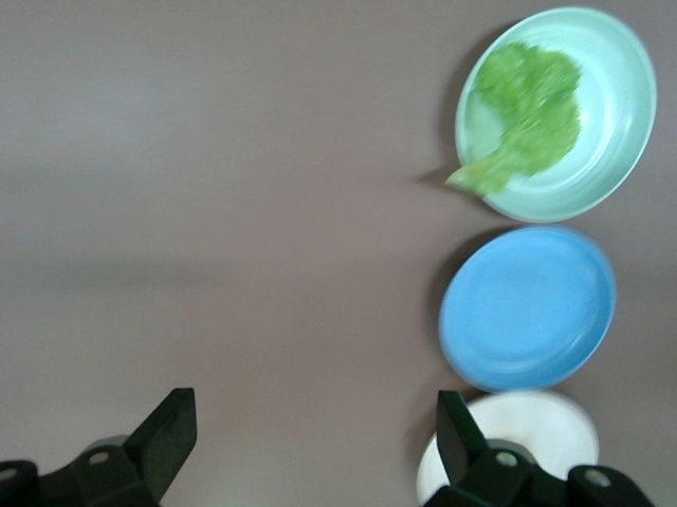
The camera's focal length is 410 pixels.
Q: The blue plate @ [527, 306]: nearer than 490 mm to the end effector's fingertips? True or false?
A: True
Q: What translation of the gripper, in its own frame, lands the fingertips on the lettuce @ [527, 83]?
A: 189 mm right, 210 mm up, 249 mm forward
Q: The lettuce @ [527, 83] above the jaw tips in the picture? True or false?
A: True
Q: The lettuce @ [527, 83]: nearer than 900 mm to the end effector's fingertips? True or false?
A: True
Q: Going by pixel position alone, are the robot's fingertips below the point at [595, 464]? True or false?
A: False
